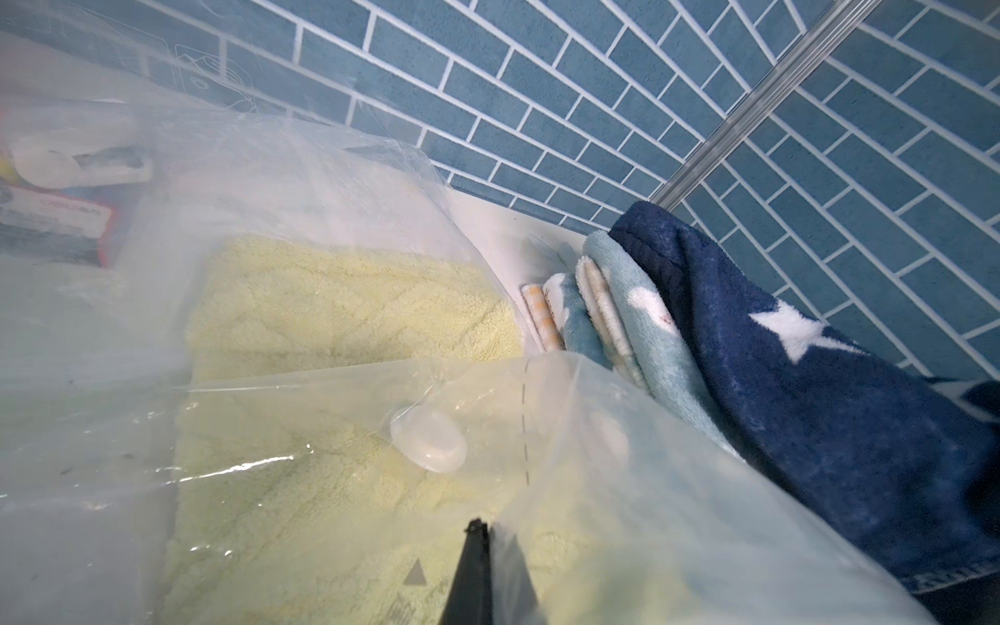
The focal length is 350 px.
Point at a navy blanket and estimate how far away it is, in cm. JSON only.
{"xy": [845, 428], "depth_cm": 23.7}
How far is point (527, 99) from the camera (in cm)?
45.7
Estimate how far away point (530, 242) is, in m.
0.524
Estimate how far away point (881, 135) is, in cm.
45.9
